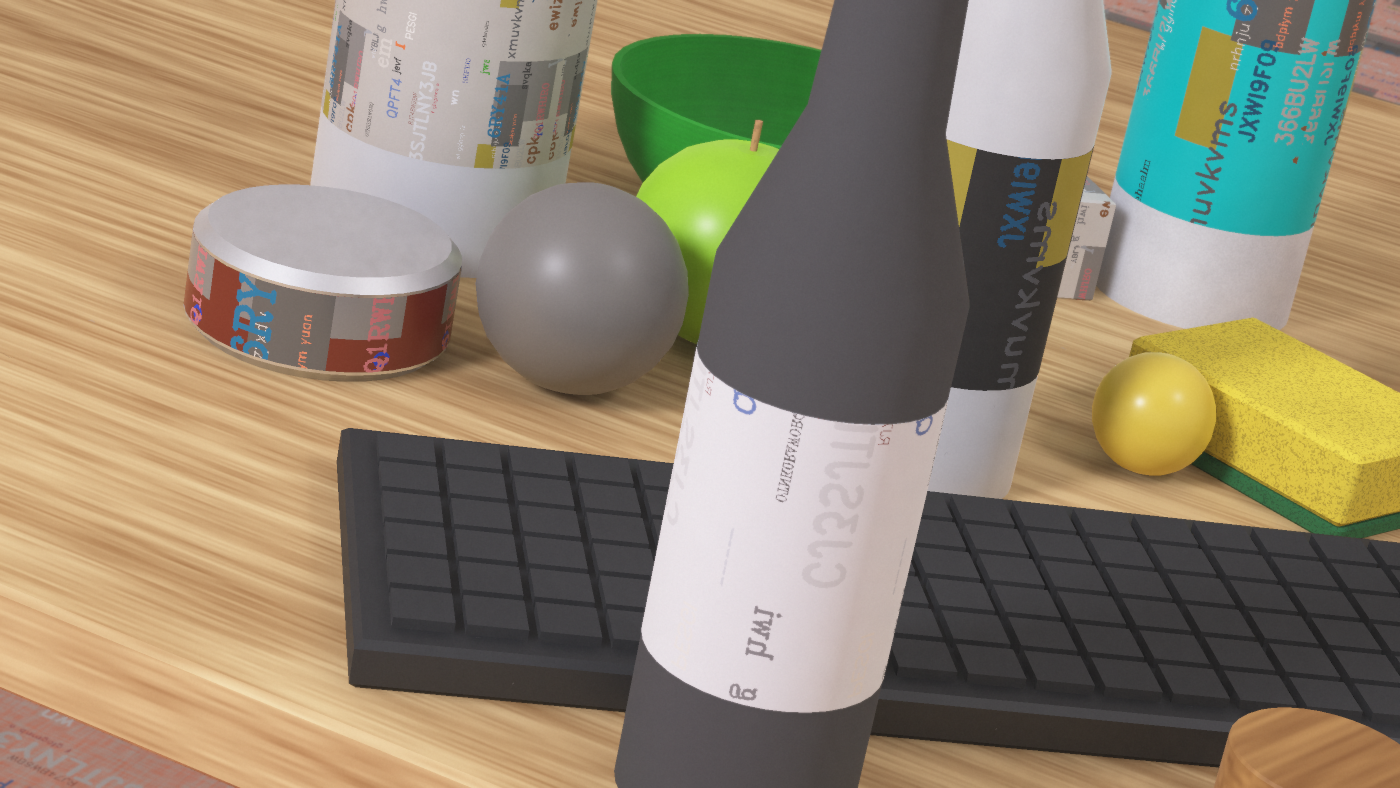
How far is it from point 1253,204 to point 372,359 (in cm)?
34.9

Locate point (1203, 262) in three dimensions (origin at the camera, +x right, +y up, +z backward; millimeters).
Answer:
(184, 48, -1116)

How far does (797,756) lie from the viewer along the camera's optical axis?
72.4cm

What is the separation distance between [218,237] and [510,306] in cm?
9.3

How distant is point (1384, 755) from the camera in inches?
30.38

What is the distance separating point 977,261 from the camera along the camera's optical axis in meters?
0.907

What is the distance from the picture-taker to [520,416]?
3.099 ft

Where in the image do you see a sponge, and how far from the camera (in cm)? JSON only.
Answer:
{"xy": [1295, 427], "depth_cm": 97.2}

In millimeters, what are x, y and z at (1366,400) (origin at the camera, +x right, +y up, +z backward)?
(219, -2, -1003)

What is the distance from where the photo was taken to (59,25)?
1212mm

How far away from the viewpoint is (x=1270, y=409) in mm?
980

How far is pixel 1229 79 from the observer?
42.94 inches

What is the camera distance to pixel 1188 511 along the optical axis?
971 mm

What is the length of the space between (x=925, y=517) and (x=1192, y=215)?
0.267 metres

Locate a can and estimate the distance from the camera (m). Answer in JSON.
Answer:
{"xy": [322, 282], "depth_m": 0.927}

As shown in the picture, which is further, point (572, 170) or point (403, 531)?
point (572, 170)

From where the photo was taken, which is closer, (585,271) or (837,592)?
(837,592)

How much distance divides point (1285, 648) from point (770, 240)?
0.246 m
